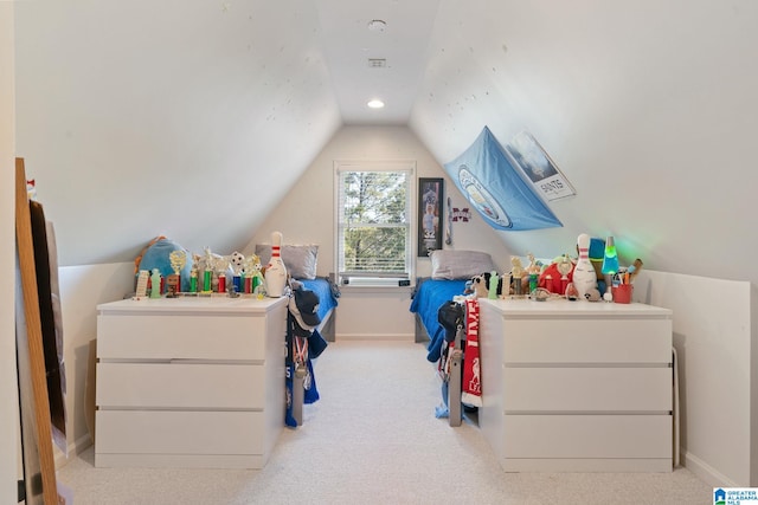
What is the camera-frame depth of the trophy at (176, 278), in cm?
211.5
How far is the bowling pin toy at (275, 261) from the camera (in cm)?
208.2
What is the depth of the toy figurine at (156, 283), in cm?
204.7
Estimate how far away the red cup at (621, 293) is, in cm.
194.7
